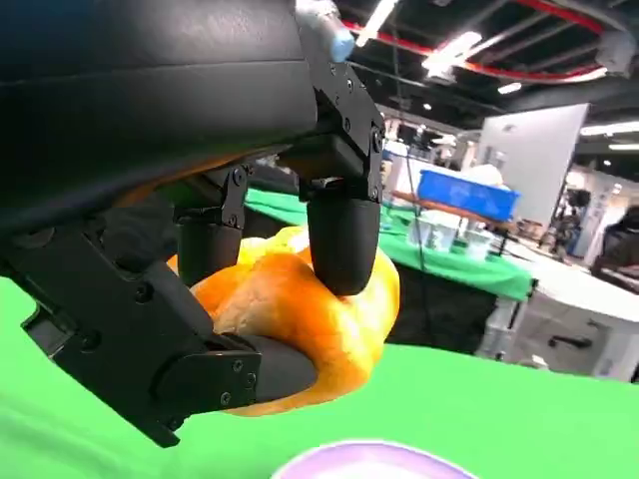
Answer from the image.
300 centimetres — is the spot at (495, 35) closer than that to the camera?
Nope
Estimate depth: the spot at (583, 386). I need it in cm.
54.4 centimetres
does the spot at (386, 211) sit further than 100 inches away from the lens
Nope
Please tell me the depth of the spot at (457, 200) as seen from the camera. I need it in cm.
94.9 centimetres
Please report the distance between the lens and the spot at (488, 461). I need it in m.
0.338 metres
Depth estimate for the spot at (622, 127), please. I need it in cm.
451.8 centimetres
